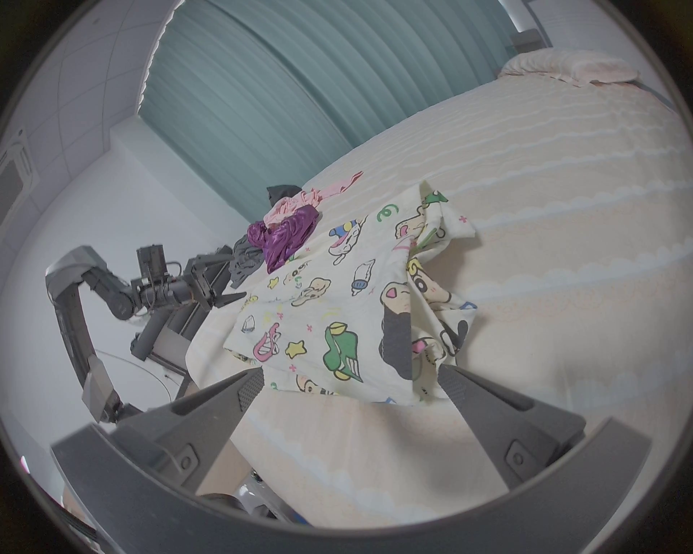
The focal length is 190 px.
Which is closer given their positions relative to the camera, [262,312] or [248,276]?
[262,312]

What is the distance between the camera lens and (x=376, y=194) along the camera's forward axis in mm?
355

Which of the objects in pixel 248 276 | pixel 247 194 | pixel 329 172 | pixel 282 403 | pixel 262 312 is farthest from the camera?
pixel 247 194

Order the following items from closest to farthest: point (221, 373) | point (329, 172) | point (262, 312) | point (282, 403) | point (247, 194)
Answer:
point (282, 403)
point (262, 312)
point (221, 373)
point (329, 172)
point (247, 194)

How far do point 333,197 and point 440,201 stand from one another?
1.473 ft

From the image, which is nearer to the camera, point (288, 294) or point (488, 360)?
point (488, 360)

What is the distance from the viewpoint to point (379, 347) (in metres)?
0.10

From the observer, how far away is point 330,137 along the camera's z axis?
1.31m

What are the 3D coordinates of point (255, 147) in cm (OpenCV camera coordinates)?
(-88.9, -126.6, 147.9)

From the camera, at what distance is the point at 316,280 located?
0.683ft

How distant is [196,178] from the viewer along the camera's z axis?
1.79 metres

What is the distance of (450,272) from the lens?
148 millimetres

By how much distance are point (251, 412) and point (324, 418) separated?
0.408 ft

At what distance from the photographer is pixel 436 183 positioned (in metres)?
0.25

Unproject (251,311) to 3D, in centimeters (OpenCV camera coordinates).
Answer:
(-13.4, 4.7, 24.4)

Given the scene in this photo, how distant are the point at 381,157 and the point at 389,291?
1.929 ft

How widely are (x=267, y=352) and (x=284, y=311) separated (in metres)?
0.05

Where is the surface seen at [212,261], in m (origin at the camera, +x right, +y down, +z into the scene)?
(-0.245, -0.029, 0.298)

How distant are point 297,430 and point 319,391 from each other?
44 mm

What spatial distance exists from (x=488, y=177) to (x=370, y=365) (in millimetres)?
256

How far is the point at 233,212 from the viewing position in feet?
7.08

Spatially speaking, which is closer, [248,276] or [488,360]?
[488,360]

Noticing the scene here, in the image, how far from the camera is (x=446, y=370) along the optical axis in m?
0.08
